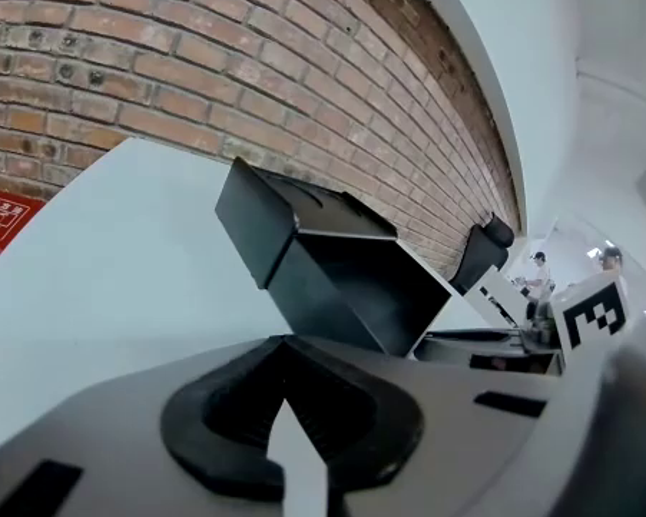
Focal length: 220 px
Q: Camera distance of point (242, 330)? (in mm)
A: 156 millimetres.
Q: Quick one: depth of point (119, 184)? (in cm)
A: 18.0 centimetres.
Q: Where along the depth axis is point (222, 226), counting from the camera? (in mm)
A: 239 millimetres.
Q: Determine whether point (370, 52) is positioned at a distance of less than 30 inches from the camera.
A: Yep.
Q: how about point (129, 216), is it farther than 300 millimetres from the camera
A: Nope.
